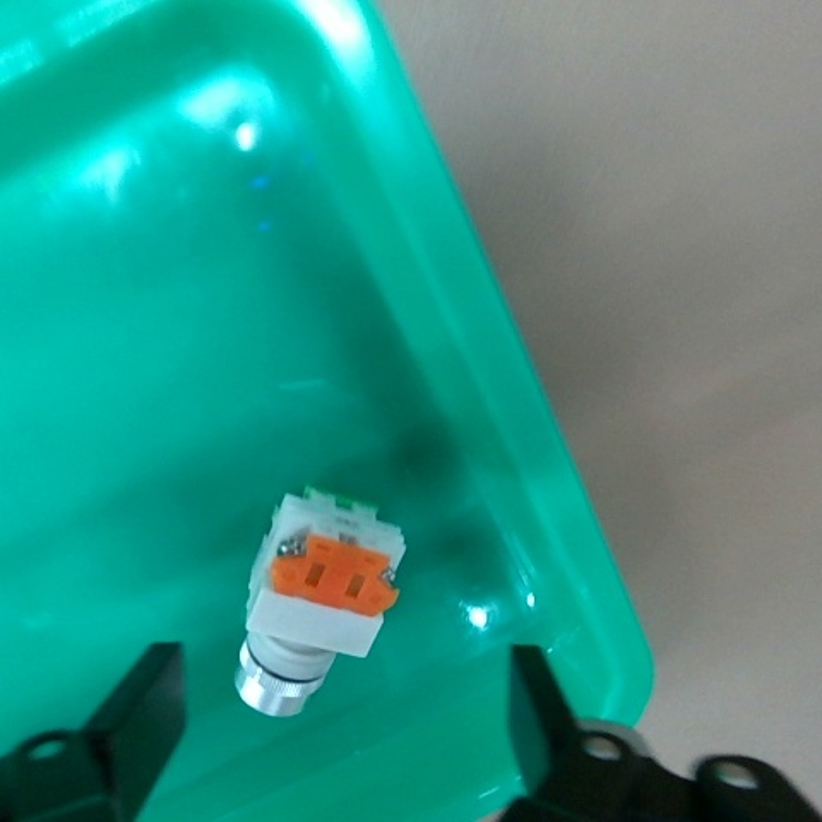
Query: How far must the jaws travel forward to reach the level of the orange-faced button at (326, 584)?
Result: Roughly 1.5cm
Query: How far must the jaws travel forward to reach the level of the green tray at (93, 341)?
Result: Roughly 1.8cm
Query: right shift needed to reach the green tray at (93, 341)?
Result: No
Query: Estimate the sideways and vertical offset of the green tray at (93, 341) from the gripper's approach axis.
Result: Left: 6.8cm, up: 8.1cm
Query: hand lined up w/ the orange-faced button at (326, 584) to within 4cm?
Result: Yes
